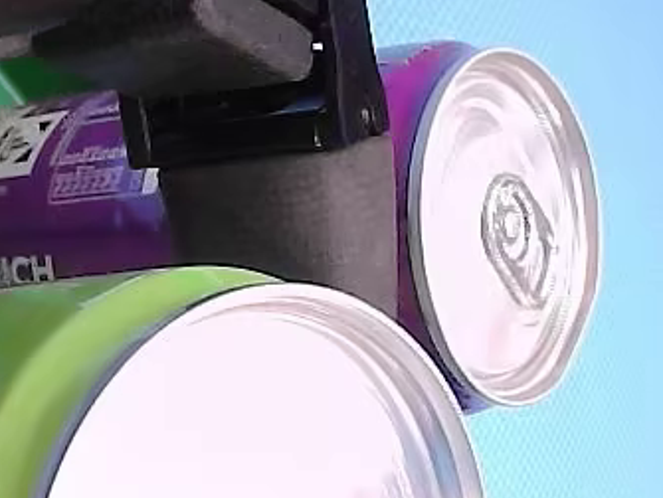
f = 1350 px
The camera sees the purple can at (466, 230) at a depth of 186 mm.
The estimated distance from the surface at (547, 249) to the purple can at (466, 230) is 21 mm.
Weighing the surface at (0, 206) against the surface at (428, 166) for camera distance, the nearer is the surface at (428, 166).
